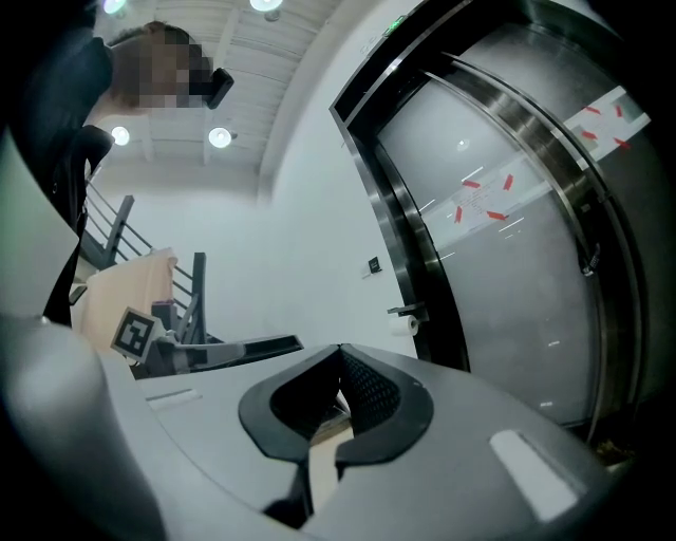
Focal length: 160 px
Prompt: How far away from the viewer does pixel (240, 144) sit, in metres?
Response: 3.49

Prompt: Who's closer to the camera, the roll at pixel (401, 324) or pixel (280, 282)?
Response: roll at pixel (401, 324)

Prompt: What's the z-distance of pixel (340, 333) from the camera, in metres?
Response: 1.32

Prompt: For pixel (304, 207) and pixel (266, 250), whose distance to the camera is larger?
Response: pixel (266, 250)

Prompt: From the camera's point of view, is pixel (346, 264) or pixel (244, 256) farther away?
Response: pixel (244, 256)

